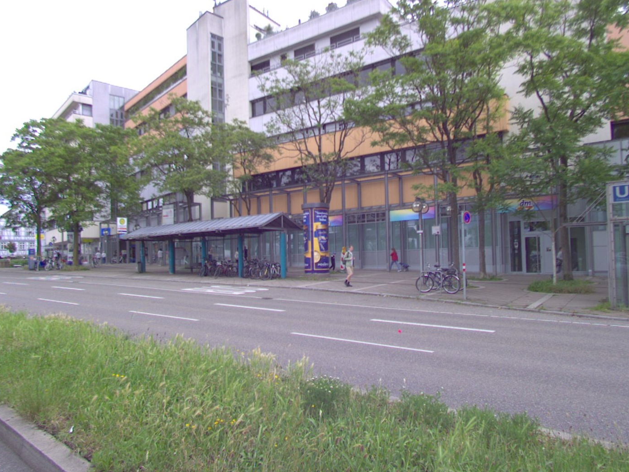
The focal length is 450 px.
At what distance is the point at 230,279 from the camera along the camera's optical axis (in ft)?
89.7

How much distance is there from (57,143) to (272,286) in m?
25.7

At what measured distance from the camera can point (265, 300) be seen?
17.0m

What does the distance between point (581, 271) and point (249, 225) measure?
18846 millimetres

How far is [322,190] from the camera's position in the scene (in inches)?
1157

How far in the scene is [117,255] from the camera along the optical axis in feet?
177

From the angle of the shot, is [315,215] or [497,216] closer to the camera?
[315,215]

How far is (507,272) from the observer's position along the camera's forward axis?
1087 inches

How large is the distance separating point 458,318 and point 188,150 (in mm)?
26238

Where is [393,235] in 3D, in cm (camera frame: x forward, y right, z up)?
(3226, 561, 2)

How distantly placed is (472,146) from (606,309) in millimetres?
9514

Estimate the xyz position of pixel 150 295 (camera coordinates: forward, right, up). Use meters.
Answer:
(18.96, -6.85, -2.42)

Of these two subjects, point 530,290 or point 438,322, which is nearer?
point 438,322

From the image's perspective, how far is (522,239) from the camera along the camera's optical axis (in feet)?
97.4

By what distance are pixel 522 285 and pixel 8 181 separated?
38094 mm

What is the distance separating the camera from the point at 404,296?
1703 cm

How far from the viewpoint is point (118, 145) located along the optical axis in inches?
1639

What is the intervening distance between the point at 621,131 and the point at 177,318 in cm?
3128

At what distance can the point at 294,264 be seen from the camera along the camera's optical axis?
1466 inches

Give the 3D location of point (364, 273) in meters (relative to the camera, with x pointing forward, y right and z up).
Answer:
(29.73, 3.31, -2.41)

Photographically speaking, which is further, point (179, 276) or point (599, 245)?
point (179, 276)

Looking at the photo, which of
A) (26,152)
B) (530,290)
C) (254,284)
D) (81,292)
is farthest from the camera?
(26,152)

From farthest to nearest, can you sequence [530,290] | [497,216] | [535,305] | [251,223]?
[497,216] → [251,223] → [530,290] → [535,305]
